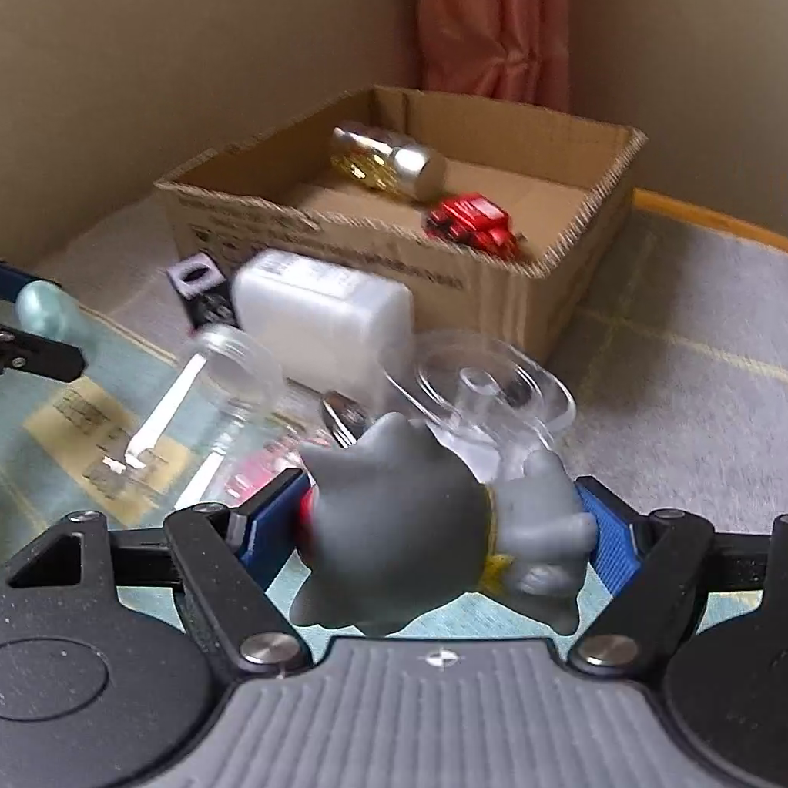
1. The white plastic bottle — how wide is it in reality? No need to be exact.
Just about 0.06 metres.
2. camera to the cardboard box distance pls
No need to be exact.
It's 0.46 metres away.
